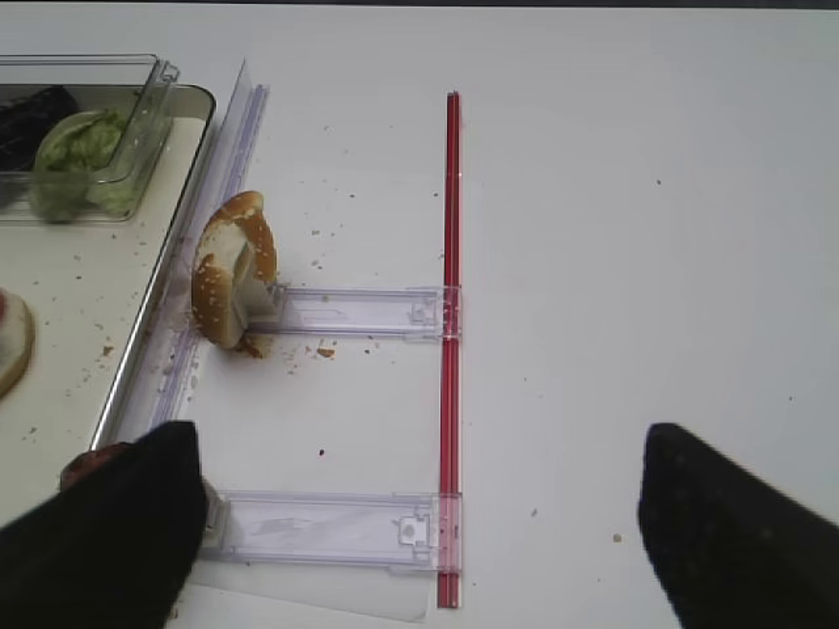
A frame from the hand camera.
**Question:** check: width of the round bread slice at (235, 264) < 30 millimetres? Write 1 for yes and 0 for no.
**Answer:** 0

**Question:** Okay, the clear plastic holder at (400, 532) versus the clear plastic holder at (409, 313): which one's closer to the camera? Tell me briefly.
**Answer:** Going with the clear plastic holder at (400, 532).

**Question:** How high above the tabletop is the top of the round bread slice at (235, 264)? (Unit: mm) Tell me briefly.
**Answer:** Its top is 81 millimetres up.

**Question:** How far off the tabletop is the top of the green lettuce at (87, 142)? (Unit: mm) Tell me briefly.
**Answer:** It reaches 29 millimetres.

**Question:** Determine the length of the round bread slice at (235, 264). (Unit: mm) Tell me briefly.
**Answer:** Around 87 millimetres, longest side.

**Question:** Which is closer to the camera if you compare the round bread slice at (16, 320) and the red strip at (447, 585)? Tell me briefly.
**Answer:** The red strip, by the look of it.

